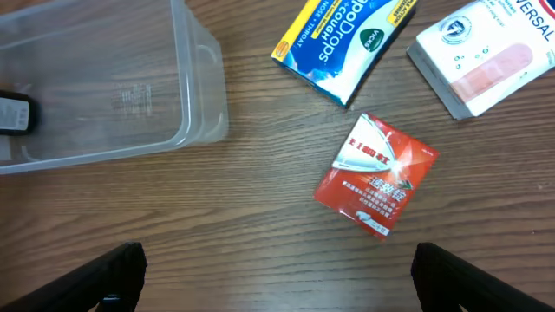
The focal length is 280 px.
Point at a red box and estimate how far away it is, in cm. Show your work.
Location: (384, 160)
Edges: (349, 218), (401, 132)
Size in the image = sqrt((401 - 349)^2 + (218 - 132)^2) = 100 px
Physical size: about 8.3 cm
Distance = focal length * physical size / size in the image = 280 * 8.3 / 100 = 23.2 cm
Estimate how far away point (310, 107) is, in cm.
27.9
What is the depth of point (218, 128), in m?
0.267
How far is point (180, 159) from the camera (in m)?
0.313
